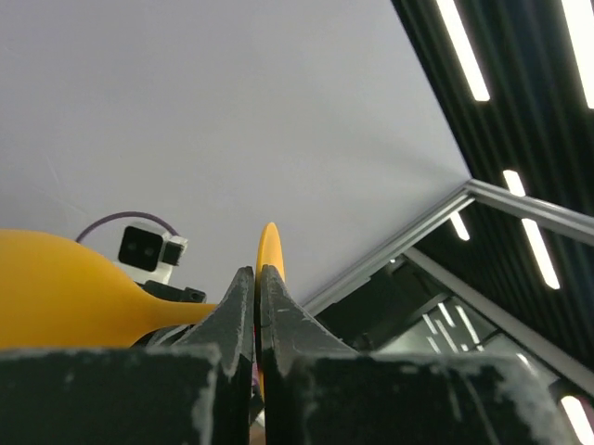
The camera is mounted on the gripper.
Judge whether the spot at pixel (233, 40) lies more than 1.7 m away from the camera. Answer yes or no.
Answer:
No.
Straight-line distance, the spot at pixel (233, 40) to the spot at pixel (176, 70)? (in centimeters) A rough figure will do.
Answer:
11 cm.
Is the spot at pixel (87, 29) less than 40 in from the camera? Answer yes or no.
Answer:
Yes.
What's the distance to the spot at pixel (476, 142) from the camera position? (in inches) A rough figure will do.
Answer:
113 in.
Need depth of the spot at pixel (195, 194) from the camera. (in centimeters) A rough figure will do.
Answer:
75 cm.
